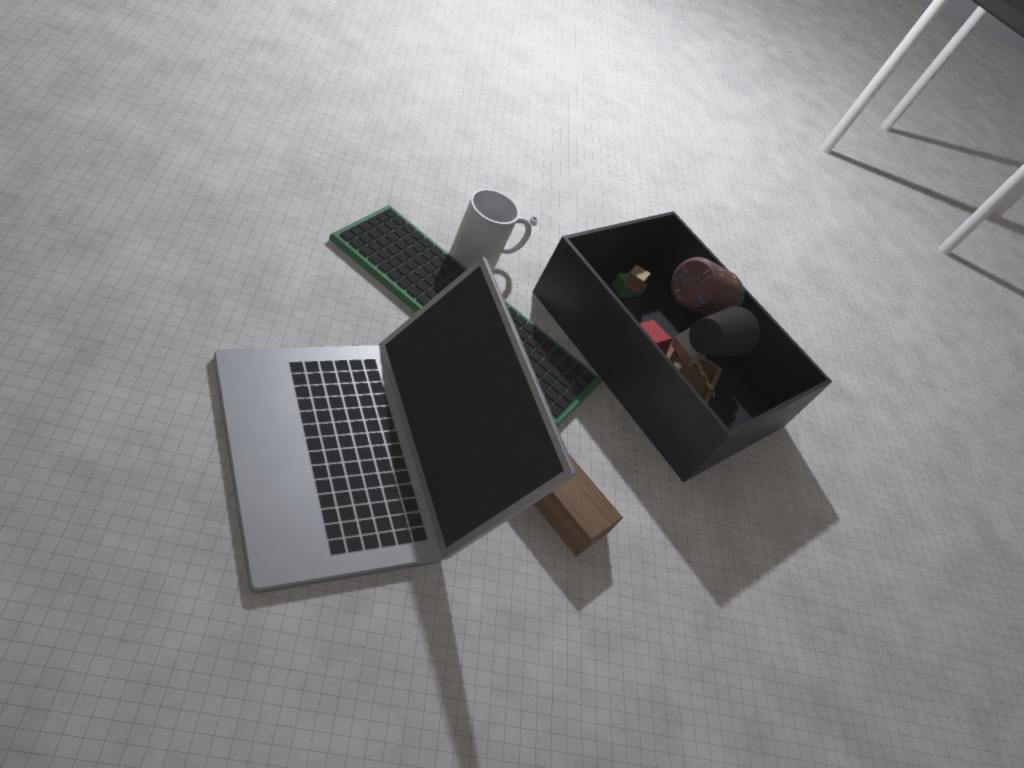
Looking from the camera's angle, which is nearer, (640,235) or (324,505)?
(324,505)

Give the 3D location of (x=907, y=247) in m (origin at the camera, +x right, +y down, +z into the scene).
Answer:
(0.914, -0.315, 1.809)

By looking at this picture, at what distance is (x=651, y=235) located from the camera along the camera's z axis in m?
1.319

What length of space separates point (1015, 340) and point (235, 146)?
5.374ft

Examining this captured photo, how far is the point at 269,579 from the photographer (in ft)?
2.629

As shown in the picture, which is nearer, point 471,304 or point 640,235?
point 471,304

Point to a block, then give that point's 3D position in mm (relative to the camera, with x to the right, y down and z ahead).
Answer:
(686, 349), at (260, -51, 1167)

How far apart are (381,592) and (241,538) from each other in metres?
0.159

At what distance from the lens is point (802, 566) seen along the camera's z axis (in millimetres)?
1089

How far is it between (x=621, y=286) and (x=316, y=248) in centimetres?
49.6

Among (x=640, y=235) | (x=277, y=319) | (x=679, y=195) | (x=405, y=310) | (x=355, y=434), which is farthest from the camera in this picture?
(x=679, y=195)

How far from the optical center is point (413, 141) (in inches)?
54.10

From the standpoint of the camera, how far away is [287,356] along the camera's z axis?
3.216 feet

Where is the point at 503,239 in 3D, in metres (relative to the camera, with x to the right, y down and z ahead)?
(-0.013, -0.216, 1.173)

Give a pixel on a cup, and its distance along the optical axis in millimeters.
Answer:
[725, 333], 1091 millimeters

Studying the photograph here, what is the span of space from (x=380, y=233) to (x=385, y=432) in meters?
0.357

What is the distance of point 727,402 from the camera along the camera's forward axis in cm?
124.1

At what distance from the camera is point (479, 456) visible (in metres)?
0.890

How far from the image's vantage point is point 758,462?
46.71 inches
